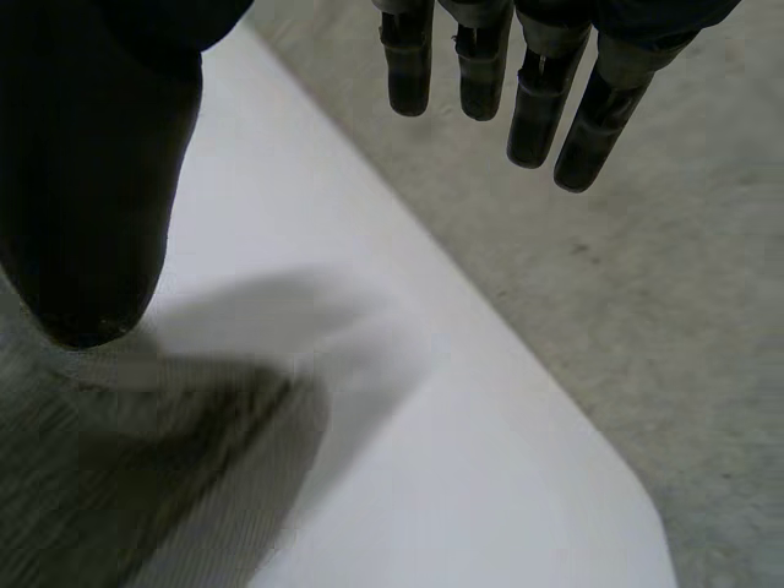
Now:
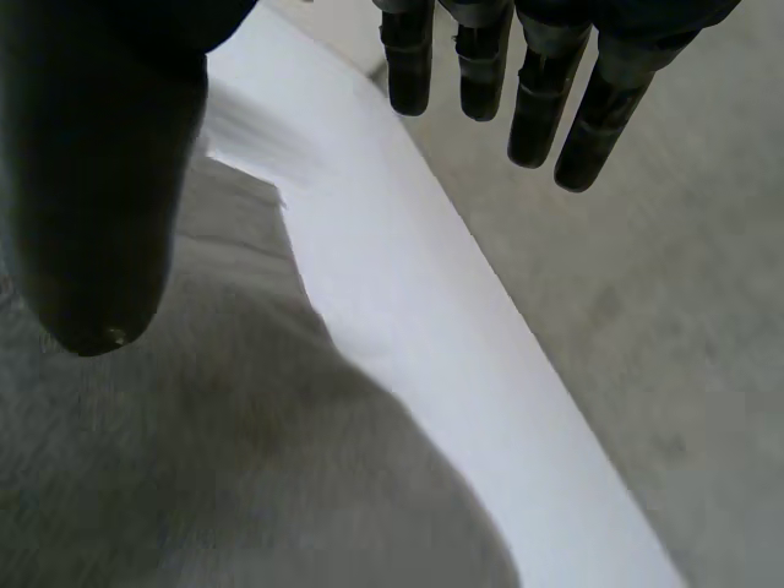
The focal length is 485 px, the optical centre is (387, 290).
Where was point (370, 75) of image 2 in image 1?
out of view
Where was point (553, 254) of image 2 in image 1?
out of view
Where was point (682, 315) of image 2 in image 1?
out of view
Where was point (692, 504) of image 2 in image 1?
[448, 180]
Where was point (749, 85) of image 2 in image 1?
out of view
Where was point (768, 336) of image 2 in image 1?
out of view
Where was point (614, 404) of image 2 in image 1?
[363, 103]
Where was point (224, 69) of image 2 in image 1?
out of view
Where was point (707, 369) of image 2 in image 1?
[443, 28]
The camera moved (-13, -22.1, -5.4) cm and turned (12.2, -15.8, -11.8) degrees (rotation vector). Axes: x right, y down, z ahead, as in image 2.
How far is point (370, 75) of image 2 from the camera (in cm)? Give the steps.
Match in image 1: out of view, so can't triangulate
Estimated depth ≈ 90.9 cm
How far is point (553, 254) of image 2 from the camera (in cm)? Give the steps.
Match in image 1: out of view, so can't triangulate
Estimated depth ≈ 67.4 cm
